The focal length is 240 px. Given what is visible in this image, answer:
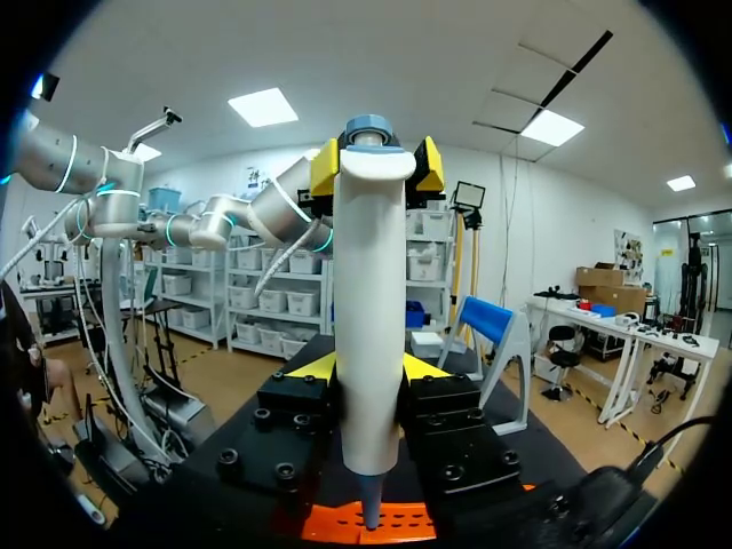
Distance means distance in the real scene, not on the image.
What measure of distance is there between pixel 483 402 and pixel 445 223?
1952mm

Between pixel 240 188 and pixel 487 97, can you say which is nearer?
pixel 487 97

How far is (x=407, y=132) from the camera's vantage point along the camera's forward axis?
2.47 meters

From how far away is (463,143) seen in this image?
8.411 feet

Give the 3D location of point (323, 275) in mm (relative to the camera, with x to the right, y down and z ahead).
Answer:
(-452, 72, 2244)

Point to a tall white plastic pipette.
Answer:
[368, 286]

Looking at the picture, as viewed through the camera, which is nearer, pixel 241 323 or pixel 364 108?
pixel 364 108

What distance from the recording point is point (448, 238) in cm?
212.7

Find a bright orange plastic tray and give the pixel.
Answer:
[332, 524]

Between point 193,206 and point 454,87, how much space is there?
10.541 feet

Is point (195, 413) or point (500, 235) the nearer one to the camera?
point (195, 413)

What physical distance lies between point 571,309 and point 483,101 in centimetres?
209.6

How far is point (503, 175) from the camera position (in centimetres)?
262.2

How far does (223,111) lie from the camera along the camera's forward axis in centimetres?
183.4

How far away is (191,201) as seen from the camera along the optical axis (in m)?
2.90

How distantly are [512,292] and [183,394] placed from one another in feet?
10.77

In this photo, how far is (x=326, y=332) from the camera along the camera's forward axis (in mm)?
2224

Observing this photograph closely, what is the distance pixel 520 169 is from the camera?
2.61 m

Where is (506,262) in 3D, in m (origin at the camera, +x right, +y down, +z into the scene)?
(1.642, -0.059, 2.618)
